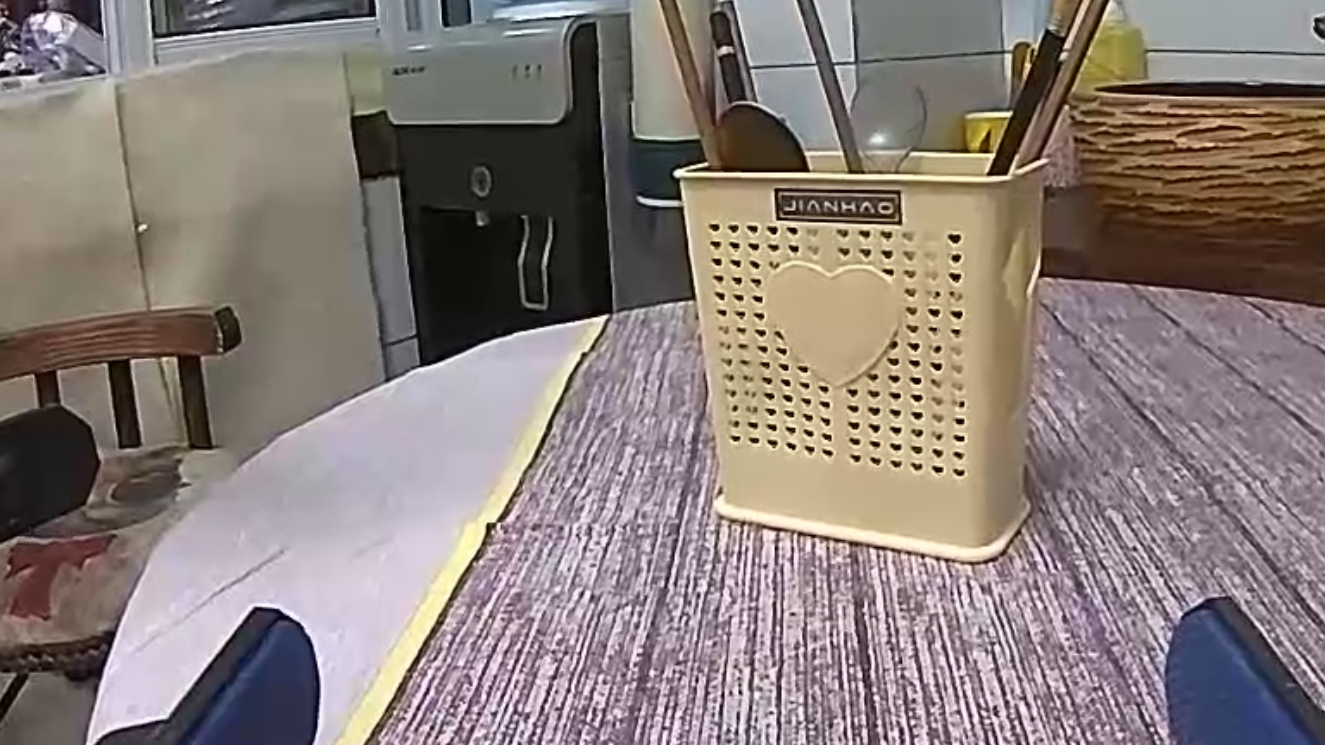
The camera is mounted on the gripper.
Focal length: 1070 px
Input: What's the minimum gripper opening that fits around the cream perforated utensil basket at x=865, y=311? In centimeters, please. Format: JSON
Output: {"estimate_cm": 13.5}
